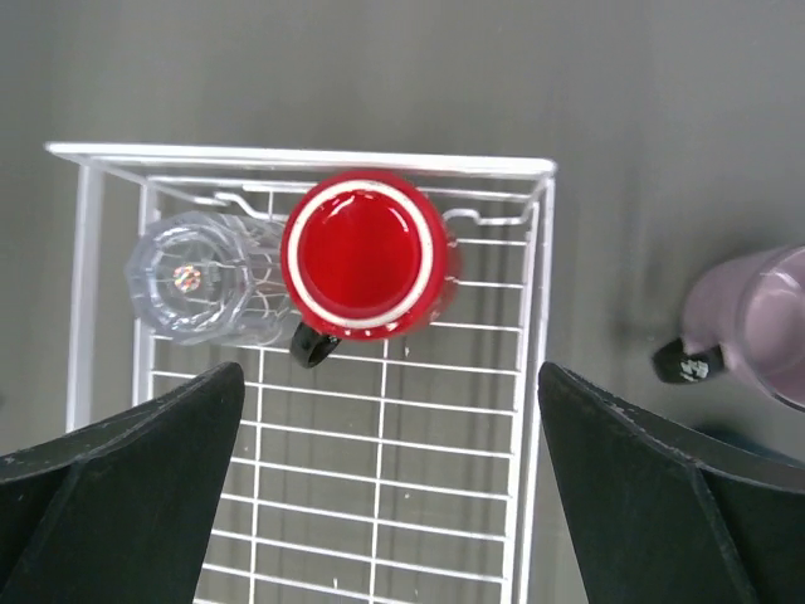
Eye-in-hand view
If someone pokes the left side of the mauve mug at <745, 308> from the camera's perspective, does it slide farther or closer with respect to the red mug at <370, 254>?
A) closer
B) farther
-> B
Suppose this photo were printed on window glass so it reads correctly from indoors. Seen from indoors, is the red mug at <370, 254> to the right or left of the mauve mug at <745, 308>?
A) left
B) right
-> A
